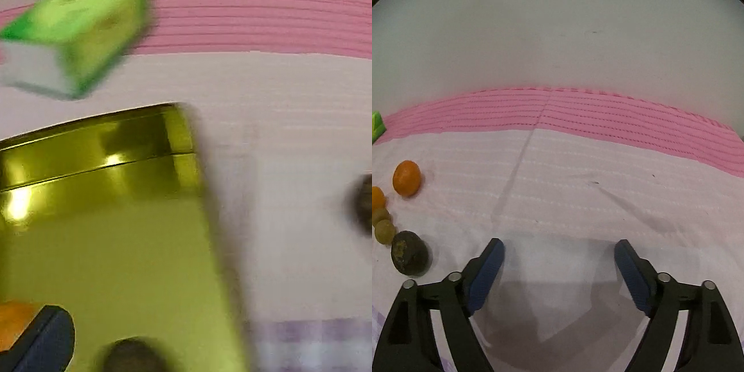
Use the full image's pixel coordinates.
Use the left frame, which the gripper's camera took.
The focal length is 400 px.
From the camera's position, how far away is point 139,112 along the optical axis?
24.6 centimetres

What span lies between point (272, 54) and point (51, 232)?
0.246 metres

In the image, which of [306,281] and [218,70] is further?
[218,70]

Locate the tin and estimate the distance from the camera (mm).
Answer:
(86, 246), 243 mm

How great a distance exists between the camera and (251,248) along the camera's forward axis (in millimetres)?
229

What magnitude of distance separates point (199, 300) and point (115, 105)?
0.185 metres

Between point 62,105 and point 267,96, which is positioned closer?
point 267,96

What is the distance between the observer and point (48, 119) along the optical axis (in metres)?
0.328

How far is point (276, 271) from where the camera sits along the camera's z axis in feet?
0.714

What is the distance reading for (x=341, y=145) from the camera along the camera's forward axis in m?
0.269

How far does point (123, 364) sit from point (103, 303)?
0.053 metres

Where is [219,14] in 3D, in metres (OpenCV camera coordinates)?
(0.033, -0.187, 0.403)

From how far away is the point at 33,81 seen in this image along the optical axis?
1.142ft

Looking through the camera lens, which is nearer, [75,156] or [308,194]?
[308,194]

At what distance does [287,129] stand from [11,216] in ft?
0.692

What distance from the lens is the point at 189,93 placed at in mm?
323

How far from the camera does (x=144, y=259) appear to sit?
0.233 m

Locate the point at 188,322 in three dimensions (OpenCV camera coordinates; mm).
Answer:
(0, 74, 206)
